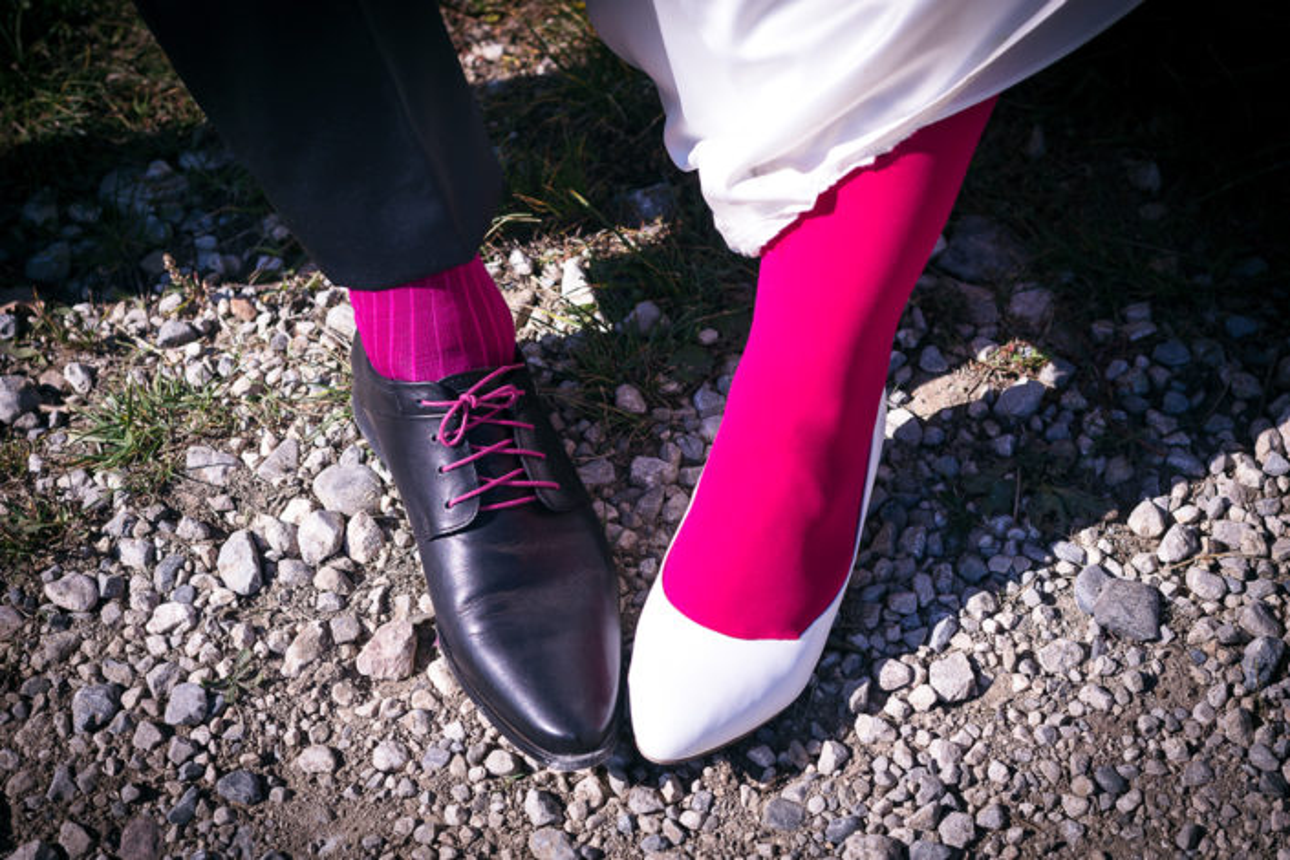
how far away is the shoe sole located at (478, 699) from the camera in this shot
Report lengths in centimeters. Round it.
Depth: 64 centimeters.
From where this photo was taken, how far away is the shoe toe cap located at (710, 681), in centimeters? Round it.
Depth: 62 centimeters.
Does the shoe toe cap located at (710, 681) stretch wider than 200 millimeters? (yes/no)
No
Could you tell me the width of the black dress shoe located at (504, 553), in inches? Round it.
Maybe 4 inches.
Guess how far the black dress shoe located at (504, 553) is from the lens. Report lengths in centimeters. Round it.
Approximately 65 centimeters.
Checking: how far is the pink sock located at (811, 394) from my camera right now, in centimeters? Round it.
Estimated at 62 centimeters.
